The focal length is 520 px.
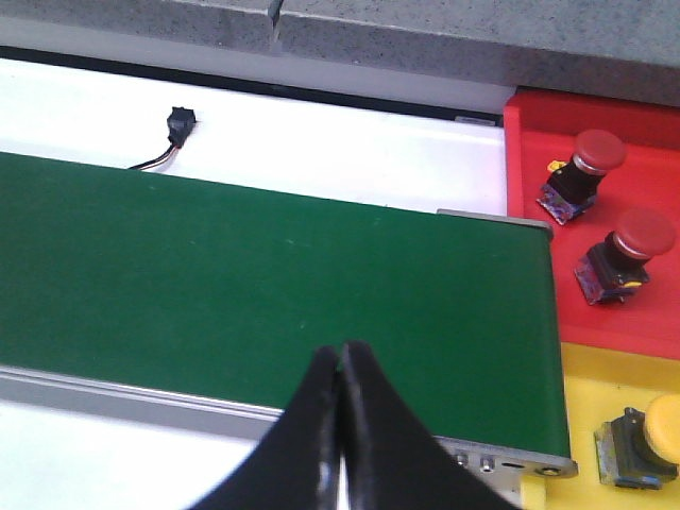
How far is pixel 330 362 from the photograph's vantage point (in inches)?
3.98

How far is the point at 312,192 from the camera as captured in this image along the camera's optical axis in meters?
0.455

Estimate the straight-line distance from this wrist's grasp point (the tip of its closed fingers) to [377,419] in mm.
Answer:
36

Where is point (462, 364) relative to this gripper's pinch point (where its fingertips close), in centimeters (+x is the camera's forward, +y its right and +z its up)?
(18.1, 6.8, -3.7)

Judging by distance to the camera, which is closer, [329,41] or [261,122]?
[329,41]

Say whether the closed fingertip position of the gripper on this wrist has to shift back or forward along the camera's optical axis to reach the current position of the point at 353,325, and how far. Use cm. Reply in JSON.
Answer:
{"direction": "forward", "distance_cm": 19.2}

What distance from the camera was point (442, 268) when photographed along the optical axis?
1.091ft

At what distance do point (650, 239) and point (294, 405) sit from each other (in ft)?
1.095

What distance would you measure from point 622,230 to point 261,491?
35.0 centimetres

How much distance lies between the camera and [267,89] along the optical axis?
0.528 metres

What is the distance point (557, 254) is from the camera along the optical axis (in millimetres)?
426

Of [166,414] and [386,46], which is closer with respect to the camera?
[166,414]

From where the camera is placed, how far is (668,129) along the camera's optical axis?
478mm

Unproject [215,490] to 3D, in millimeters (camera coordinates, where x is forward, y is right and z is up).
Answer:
(65, -15, -31)

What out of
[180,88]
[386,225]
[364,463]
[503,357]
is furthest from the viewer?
[180,88]

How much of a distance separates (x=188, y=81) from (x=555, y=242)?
0.382 metres

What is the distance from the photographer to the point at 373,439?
7.5 cm

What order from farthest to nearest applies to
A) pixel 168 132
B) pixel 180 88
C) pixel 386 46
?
1. pixel 180 88
2. pixel 168 132
3. pixel 386 46

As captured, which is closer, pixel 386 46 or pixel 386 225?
pixel 386 225

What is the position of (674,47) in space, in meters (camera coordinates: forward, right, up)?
(0.434, 0.278, 0.161)

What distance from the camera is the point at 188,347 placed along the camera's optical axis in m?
0.297

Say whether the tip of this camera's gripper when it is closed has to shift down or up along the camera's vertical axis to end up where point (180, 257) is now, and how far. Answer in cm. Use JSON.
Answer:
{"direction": "up", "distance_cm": 2.2}

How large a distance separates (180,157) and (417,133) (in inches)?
8.72

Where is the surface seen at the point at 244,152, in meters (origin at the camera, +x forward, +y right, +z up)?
(0.480, -0.084, 0.083)

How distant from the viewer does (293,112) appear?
1.682ft

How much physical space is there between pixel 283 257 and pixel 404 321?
0.282 ft

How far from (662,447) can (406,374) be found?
0.446 feet
